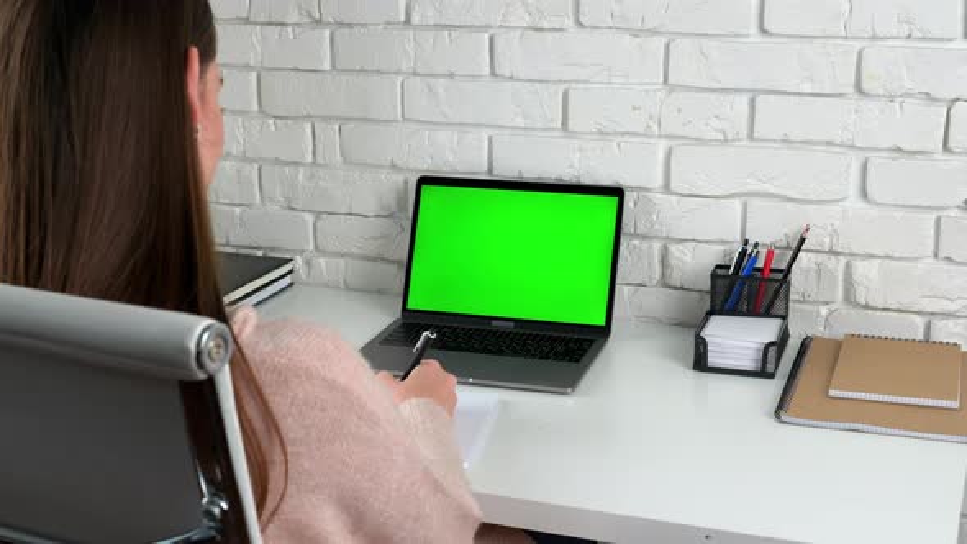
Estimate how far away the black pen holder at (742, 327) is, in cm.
165.0
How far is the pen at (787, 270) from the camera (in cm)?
164.5
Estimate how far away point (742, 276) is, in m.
1.66
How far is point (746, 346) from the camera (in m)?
1.57
